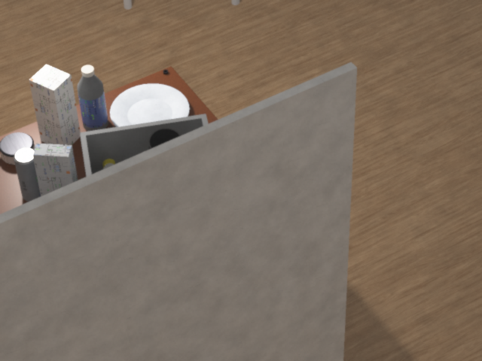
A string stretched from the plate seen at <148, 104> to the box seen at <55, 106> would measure 29 cm.
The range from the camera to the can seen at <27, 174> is 303 cm.
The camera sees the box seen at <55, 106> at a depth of 311 cm.
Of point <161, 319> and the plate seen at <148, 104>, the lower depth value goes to point <161, 319>.
